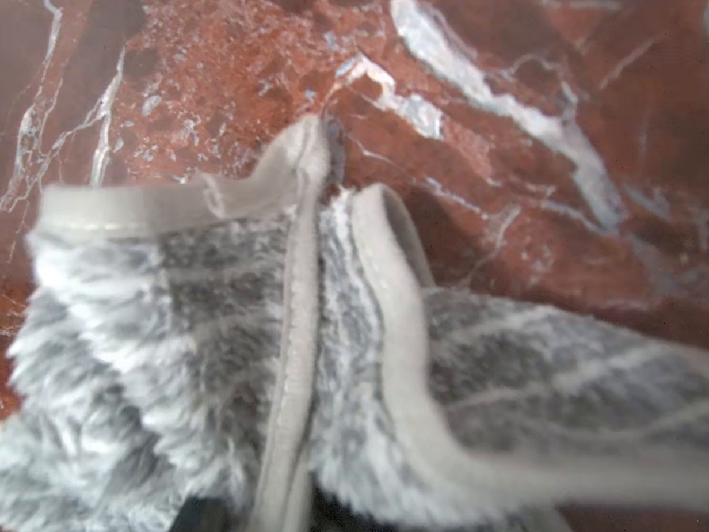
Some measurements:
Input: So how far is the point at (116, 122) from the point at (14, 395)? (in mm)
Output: 104 millimetres
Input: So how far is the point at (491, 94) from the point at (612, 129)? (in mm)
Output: 29 millimetres
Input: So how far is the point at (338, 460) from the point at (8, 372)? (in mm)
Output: 139 millimetres
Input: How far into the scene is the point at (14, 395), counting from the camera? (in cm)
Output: 12.7 centimetres
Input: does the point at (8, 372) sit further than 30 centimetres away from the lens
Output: no
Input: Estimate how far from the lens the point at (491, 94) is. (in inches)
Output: 4.4 inches
